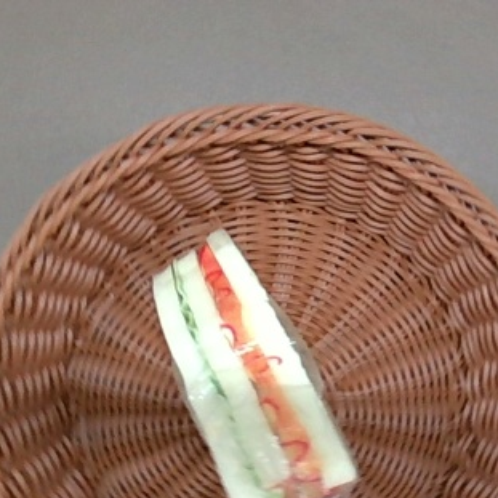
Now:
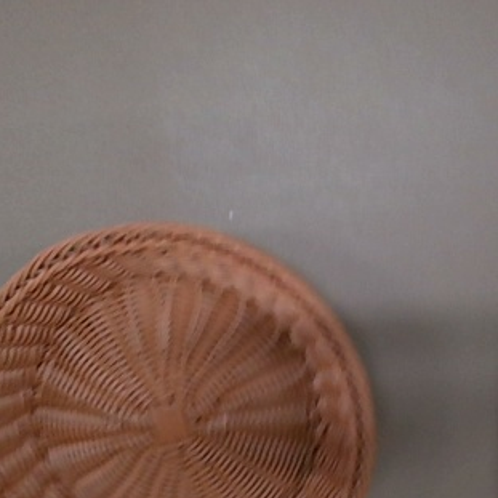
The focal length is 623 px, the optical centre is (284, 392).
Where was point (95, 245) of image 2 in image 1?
[233, 128]
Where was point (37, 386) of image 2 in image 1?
[83, 328]
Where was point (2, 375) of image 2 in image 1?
[44, 298]
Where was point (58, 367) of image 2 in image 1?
[120, 305]
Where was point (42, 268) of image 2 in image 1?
[149, 147]
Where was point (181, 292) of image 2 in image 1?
[316, 230]
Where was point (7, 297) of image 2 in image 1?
[87, 178]
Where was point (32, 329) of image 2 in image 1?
[102, 240]
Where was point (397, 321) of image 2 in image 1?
out of view
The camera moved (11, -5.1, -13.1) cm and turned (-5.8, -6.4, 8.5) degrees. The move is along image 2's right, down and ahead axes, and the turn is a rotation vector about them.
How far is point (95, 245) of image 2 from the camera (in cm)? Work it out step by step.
In image 1: (233, 128)
Lens distortion: small
Without the rotation = (233, 128) rotated by (5.8, 6.4, -8.5) degrees = (257, 58)
Parallax in y = 58 - 245 = -187 px
Pixels from centre = 58 - 392 = -334 px
Depth = (focal length · move down - pixels from centre · move ahead) / parallax = (623 · (-5.1) - (-334) · (-13.1)) / (-187) = (-3177.3 - 4375.4) / (-187) = -7552.7 / (-187) = 40.4 cm
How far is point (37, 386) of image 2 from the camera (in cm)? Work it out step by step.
In image 1: (83, 328)
Lens distortion: small
Without the rotation = (83, 328) rotated by (5.8, 6.4, -8.5) degrees = (144, 292)
Parallax in x = 144 - 37 = 107 px
Pixels from centre = 144 - 284 = -140 px
Depth = (focal length · move right - pixels from centre · move ahead) / parallax = (623 · 11 - (-140) · (-13.1)) / 107 = (6853 - 1834) / 107 = 5019 / 107 = 46.9 cm
